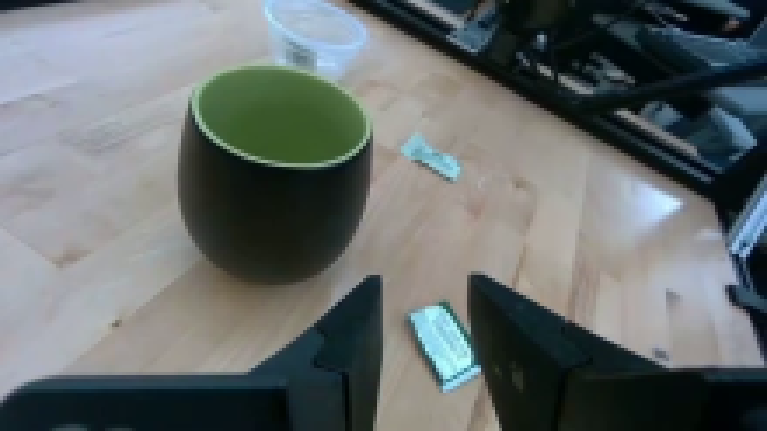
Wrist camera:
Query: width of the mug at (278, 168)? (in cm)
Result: About 9.4cm
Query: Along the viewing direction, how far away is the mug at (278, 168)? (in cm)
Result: About 16.4cm
